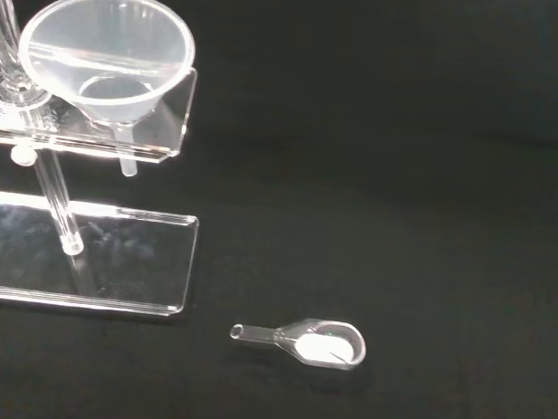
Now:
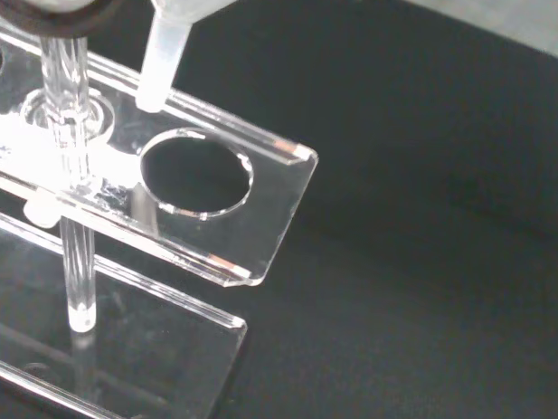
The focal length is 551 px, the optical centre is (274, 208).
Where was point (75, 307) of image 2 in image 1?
[64, 239]
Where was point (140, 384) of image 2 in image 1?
[130, 278]
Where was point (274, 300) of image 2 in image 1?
[217, 195]
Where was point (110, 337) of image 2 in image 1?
[98, 253]
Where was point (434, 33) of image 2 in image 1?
out of view
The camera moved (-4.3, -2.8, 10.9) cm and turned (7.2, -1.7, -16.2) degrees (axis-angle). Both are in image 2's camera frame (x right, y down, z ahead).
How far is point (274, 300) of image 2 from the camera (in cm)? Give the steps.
Match in image 1: (217, 195)
Lens distortion: small
With the camera's turn undone = (217, 195) rotated by (-7.2, 1.7, 16.2) degrees = (229, 250)
Disparity in y = 250 - 300 = -50 px
Pixels from centre = 250 - 208 = 42 px
Depth = (focal length * move down - pixels from centre * move ahead) / disparity = (551 * (-2.8) - 42 * 10.9) / (-50) = (-1542.8 - 457.8) / (-50) = -2000.6 / (-50) = 40.0 cm
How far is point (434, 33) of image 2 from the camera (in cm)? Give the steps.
Match in image 1: out of view, so can't triangulate
Depth by eye ~ 69.9 cm
